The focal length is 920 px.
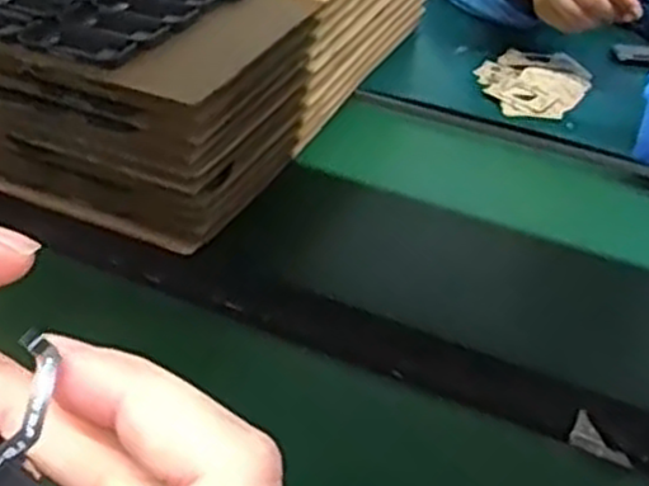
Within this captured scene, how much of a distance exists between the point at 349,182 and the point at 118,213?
22.1 centimetres

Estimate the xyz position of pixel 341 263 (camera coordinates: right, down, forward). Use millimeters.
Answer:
(13, 17, 766)

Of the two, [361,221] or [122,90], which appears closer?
[122,90]

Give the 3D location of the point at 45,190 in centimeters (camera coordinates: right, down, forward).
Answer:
(-20.5, -3.8, 66.1)

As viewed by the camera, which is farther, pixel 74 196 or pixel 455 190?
pixel 455 190

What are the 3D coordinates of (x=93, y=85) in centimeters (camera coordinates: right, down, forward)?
(-15.2, -10.3, 59.2)

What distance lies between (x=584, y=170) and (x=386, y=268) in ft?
0.656

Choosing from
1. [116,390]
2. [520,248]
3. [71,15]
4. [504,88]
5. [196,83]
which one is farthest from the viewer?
[504,88]

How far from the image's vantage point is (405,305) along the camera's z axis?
752 mm

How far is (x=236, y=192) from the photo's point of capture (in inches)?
26.22

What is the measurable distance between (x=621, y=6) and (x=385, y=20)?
0.733 ft

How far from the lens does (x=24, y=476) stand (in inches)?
6.36

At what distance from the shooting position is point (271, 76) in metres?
0.658

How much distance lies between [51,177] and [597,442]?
403 mm

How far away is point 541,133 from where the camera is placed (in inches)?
33.03

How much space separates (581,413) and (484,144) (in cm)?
34.2

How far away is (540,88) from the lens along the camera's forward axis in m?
0.883

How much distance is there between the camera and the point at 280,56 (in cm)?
66.4

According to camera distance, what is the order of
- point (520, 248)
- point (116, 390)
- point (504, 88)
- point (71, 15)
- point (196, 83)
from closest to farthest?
point (116, 390)
point (196, 83)
point (71, 15)
point (520, 248)
point (504, 88)

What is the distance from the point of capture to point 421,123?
83.3 centimetres

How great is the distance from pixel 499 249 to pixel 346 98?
0.205m

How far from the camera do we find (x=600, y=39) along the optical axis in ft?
3.370

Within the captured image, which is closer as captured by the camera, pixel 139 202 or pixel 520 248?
pixel 139 202
